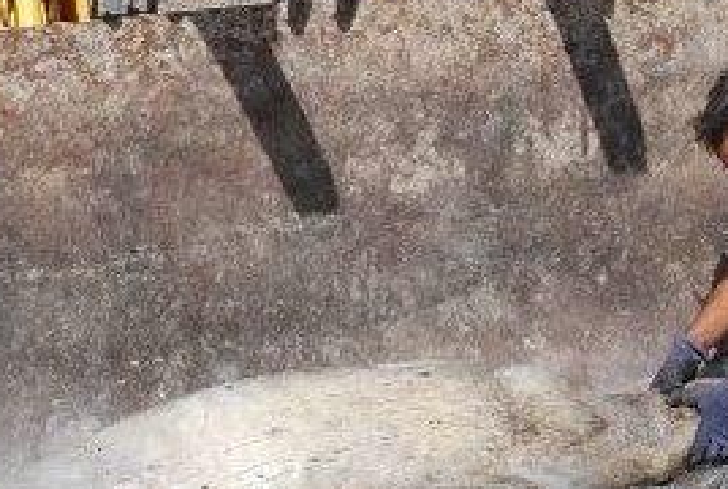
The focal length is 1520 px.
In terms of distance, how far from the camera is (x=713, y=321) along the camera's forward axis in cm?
449

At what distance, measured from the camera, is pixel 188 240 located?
14.4ft

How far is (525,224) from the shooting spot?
15.4 ft

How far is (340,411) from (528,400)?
0.54 metres

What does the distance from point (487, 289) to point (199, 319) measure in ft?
2.94

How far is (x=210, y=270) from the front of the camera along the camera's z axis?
444 centimetres

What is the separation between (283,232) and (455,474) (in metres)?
0.98

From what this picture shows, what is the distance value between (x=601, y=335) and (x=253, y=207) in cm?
118

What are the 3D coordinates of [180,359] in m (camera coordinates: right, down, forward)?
(-0.53, 0.34, 4.45)

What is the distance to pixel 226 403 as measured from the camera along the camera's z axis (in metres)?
3.93

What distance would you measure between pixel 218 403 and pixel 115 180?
75cm

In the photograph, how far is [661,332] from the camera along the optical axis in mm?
4795

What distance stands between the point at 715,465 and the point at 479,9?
1.45m

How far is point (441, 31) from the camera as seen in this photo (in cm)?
439

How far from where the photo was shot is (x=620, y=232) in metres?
4.75

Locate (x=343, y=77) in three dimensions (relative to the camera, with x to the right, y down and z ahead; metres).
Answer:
(-0.06, -0.48, 4.35)

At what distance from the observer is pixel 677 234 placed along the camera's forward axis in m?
4.80

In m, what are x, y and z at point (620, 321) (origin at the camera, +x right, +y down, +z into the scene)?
(0.81, 0.24, 4.77)
